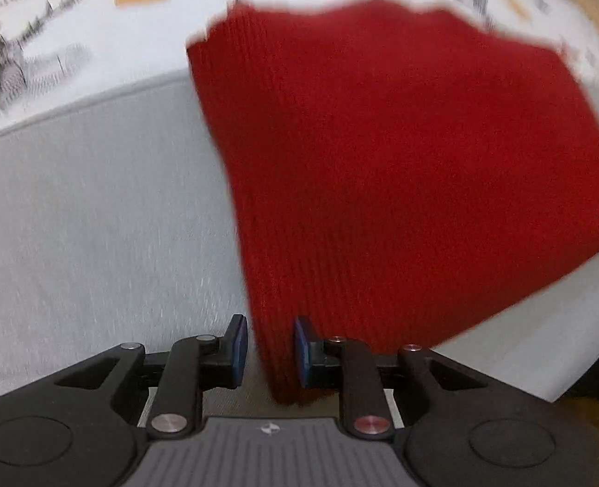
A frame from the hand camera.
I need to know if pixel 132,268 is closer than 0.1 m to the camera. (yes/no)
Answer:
No.
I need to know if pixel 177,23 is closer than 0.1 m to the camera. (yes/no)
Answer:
No.
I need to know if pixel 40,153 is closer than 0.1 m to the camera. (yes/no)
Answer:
No.
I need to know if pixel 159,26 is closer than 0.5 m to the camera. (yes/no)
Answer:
Yes.
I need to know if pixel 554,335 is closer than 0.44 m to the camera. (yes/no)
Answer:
Yes.
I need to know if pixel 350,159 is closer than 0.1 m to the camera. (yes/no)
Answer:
No.
